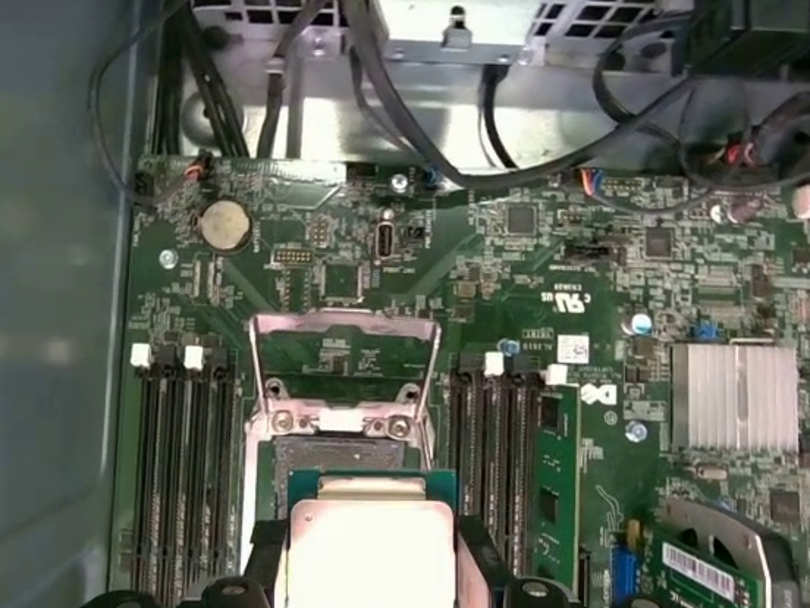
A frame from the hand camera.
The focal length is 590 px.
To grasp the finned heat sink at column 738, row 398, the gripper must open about 4.5 cm.
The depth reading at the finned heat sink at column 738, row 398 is 22.5 cm.
